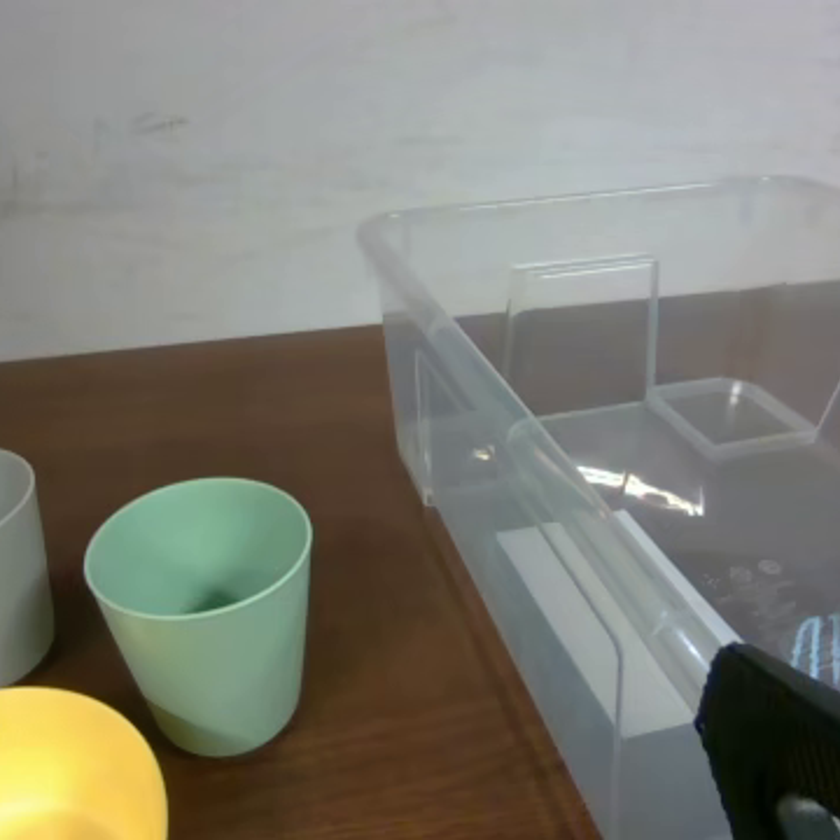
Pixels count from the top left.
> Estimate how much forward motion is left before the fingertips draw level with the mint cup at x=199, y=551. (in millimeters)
182
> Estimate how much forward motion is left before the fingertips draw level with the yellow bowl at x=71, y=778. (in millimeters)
108
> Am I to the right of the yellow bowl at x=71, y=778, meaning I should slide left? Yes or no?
yes
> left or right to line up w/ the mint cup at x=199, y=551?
left
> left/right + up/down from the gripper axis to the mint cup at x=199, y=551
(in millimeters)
left by 61 / down by 110
